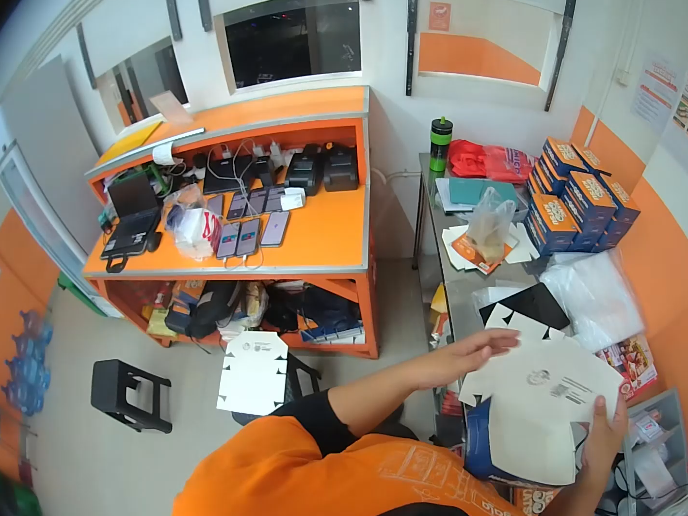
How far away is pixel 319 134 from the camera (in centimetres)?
124.0

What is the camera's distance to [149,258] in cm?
103.6

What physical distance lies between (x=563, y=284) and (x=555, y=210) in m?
0.26

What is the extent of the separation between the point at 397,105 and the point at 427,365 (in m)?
1.10

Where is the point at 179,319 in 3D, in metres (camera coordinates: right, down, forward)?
(-0.905, 0.321, 1.417)

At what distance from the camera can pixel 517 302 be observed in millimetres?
2356

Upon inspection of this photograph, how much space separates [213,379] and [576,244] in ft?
5.89

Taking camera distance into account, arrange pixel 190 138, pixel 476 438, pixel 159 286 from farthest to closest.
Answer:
pixel 159 286 → pixel 190 138 → pixel 476 438

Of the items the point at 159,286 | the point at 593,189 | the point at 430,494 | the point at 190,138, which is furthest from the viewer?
the point at 159,286

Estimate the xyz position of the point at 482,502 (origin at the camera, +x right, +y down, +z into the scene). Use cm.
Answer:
(14.4, 28.2, 22.5)

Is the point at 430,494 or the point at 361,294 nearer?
the point at 430,494

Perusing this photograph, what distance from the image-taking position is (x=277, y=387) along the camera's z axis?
3.353 feet

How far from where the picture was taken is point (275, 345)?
113.6 cm

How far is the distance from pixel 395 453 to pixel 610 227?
98.6 cm

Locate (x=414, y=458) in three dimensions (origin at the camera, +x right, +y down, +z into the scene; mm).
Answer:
(69, 222, 267)

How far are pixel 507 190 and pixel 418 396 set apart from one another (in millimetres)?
1015

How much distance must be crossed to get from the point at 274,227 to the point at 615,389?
1045 mm

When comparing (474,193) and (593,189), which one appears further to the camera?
(474,193)

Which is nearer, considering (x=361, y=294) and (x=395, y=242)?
(x=361, y=294)

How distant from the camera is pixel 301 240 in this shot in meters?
0.99

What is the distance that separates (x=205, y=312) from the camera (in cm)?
135.2

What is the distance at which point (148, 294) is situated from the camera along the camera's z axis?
1493 mm

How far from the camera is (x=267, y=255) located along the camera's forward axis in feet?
3.18
